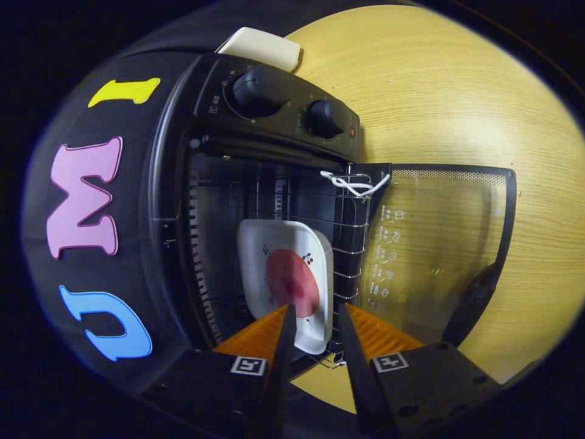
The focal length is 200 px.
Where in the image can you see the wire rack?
[348,244]

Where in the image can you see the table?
[470,91]

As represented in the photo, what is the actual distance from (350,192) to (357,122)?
0.090 meters

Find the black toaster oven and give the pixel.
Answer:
(214, 183)

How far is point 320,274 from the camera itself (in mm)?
149

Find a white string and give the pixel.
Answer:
(354, 188)

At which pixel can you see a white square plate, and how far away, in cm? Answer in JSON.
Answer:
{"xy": [281, 244], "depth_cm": 18.5}

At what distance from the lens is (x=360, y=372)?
5.5cm

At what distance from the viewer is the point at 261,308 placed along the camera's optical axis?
0.225 metres

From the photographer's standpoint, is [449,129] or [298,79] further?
[449,129]

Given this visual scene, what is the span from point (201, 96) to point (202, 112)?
1.2 centimetres

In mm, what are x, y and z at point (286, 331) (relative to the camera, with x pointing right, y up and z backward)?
(-6, -76, -101)

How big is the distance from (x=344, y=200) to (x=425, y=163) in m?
0.099

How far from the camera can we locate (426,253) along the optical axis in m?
0.158

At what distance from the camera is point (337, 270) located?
0.180 metres

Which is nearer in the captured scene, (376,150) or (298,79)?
(298,79)

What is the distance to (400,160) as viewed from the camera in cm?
18.0

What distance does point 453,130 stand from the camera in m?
0.131

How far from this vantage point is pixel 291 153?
13.1cm

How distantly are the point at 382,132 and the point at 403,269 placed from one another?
0.174 metres

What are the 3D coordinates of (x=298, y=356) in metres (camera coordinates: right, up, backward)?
(0.001, -0.180, -0.179)

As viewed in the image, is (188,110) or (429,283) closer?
(188,110)
